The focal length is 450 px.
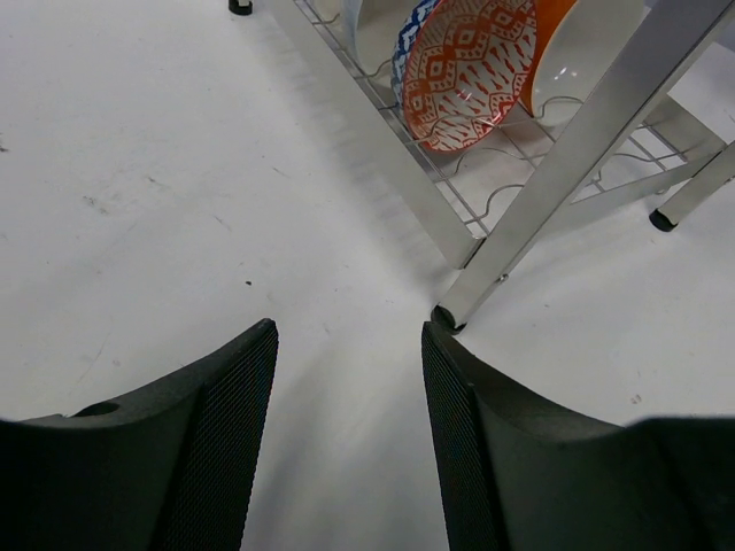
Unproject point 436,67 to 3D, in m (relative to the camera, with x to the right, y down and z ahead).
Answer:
(0.055, -0.163, 0.345)

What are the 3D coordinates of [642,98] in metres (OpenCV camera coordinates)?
(0.097, -0.063, 0.155)

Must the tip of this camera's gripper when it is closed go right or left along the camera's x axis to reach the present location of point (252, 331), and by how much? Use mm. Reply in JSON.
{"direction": "left", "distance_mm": 28}

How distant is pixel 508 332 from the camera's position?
0.307 m

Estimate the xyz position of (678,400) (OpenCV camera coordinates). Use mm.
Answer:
(217, 85, 309)

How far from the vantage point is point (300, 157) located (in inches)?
13.93

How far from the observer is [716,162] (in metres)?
0.356

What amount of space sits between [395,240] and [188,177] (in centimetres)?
15.4

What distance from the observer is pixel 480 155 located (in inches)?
15.92

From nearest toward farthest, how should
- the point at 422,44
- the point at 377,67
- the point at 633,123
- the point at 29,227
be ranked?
1. the point at 633,123
2. the point at 29,227
3. the point at 422,44
4. the point at 377,67

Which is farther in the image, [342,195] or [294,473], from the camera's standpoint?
[342,195]

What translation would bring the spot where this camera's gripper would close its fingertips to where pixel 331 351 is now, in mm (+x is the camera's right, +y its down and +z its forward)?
(-15, 26, 121)

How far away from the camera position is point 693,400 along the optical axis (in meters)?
0.312

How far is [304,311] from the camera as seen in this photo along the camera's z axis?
281 millimetres

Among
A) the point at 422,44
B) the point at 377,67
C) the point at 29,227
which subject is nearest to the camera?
the point at 29,227

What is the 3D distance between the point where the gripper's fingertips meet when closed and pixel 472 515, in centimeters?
7.5

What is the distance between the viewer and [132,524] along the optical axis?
64 mm

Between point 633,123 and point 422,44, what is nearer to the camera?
point 633,123

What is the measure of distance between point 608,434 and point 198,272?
0.886ft

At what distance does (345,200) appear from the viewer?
340mm

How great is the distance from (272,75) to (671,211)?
1.250ft

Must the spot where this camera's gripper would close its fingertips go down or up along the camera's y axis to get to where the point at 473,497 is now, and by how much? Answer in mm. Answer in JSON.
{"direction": "down", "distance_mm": 23}

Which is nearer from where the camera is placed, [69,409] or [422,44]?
[69,409]

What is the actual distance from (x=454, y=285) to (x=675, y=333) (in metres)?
0.201

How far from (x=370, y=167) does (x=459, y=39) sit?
11.6cm

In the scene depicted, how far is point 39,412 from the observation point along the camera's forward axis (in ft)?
0.713

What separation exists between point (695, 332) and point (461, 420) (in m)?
0.348
